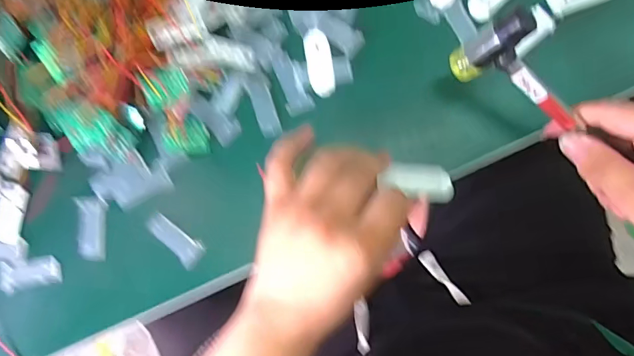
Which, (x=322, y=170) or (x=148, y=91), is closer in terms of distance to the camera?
(x=322, y=170)

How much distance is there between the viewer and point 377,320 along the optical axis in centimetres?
47.1

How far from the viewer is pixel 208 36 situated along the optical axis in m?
0.36

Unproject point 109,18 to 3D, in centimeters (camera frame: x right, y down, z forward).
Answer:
(-16.5, -12.7, 34.8)

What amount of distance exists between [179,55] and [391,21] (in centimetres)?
17.9

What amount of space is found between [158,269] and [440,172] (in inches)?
9.78

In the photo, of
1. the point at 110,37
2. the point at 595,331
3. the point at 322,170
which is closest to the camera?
the point at 322,170

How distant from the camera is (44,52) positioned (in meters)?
0.37

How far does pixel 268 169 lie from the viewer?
1.034 feet

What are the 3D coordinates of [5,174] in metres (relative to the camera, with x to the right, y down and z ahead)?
(-0.271, -0.003, 0.380)

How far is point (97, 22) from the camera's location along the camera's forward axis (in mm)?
346

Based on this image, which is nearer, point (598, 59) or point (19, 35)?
point (19, 35)

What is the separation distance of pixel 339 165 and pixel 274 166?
47mm

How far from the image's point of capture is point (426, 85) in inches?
14.87

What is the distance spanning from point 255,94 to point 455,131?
0.560 feet

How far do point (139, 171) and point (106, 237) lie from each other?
0.203ft

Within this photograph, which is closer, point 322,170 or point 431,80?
point 322,170

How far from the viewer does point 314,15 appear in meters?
0.38

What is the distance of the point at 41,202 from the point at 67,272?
6.5cm

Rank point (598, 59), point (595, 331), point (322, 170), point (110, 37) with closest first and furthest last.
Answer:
point (322, 170) → point (110, 37) → point (595, 331) → point (598, 59)

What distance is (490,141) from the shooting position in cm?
35.8

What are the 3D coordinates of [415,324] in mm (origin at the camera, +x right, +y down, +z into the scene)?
(98, 145, 434)

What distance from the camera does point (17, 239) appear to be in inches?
14.71
